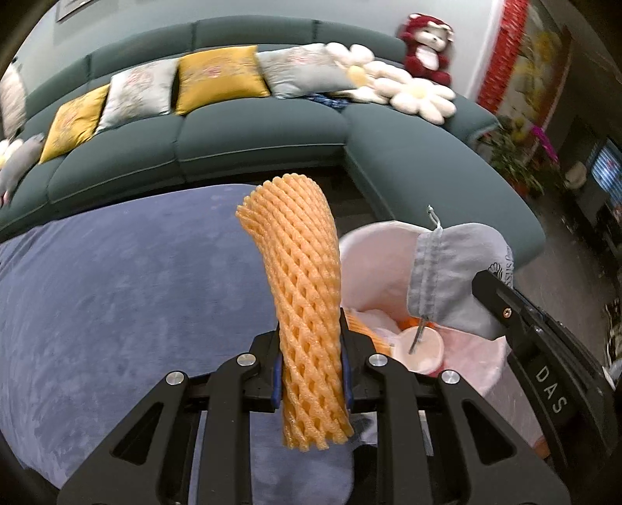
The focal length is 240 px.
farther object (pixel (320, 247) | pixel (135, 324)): Pixel (135, 324)
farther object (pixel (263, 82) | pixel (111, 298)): Pixel (263, 82)
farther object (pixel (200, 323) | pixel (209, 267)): Pixel (209, 267)
